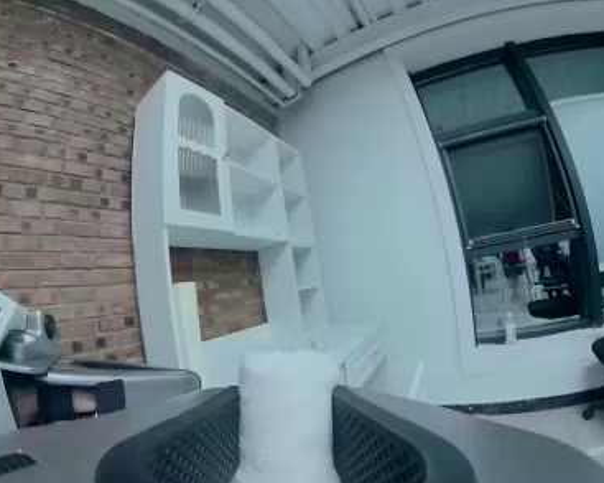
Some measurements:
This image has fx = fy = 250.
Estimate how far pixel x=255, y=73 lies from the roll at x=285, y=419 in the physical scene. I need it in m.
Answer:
about 2.027 metres
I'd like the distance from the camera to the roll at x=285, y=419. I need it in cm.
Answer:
about 8.8 centimetres
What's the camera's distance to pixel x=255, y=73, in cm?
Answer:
about 162.1 centimetres
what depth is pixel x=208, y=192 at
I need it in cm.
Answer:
about 90.7 centimetres
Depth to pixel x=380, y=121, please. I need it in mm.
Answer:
about 1641 millimetres
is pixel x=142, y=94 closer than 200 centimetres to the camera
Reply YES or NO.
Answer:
YES
